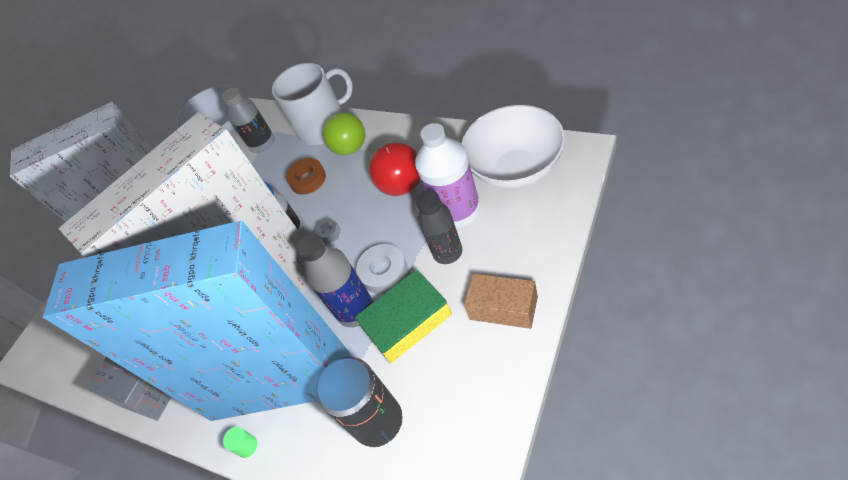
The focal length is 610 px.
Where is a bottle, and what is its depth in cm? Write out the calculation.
Location: (248, 121)
Endpoints: (227, 90), (266, 149)
Size in the image = √((266 − 227)² + (149 − 90)²) = 71 px
Physical size ≈ 11.8 cm
Distance = focal length × physical size ÷ size in the image = 610 × 11.8 ÷ 71 = 101.4 cm
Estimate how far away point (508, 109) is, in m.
0.915
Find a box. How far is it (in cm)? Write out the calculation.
Location: (501, 300)
Endpoints: (466, 295), (535, 305)
Size in the image = √((535 − 466)² + (305 − 295)²) = 70 px
Physical size ≈ 8.6 cm
Distance = focal length × physical size ÷ size in the image = 610 × 8.6 ÷ 70 = 74.9 cm
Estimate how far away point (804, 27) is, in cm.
203.4
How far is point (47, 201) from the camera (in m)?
0.916
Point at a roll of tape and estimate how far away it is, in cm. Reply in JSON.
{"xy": [376, 259], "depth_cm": 86.1}
